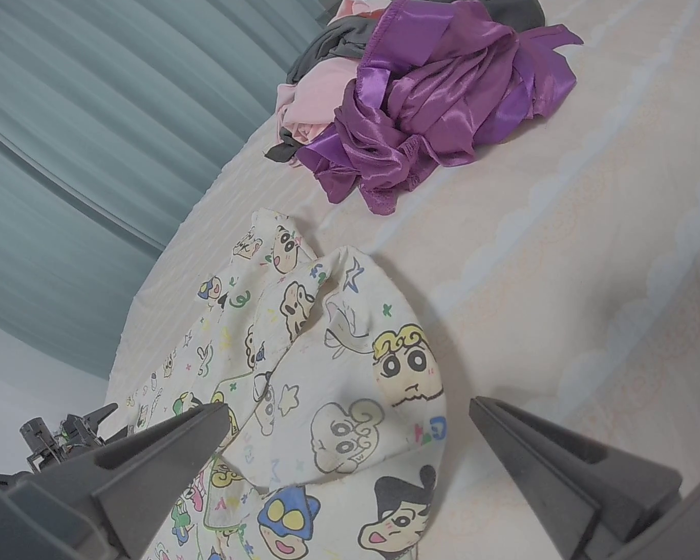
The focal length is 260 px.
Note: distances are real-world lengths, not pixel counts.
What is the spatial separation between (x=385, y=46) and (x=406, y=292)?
162 millimetres

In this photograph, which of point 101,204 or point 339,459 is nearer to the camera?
point 339,459

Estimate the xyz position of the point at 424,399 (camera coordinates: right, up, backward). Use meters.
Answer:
(0.033, -0.052, -0.109)

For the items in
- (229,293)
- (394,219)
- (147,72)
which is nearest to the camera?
(394,219)

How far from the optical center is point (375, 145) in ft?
0.635

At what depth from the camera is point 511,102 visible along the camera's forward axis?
144mm

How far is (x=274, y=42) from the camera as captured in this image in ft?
3.435

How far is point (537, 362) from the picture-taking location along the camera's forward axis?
100 mm

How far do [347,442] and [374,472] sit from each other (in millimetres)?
31

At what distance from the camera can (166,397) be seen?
30.9cm

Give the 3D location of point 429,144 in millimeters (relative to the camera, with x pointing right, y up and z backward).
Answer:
(62, 105, -188)

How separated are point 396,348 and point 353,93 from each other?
0.660 feet

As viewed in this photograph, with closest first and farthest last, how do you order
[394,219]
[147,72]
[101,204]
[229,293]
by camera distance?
[394,219] < [229,293] < [147,72] < [101,204]

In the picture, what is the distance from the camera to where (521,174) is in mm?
146

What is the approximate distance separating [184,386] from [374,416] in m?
0.273

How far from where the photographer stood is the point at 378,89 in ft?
0.573

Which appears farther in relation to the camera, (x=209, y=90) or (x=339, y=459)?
(x=209, y=90)

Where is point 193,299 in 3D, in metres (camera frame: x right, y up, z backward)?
(-0.282, -0.036, -0.436)

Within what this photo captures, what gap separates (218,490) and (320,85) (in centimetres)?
41.2

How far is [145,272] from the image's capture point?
4.663ft

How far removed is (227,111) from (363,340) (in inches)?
57.84

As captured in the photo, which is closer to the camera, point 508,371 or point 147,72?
point 508,371

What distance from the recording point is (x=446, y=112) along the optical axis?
0.159 metres
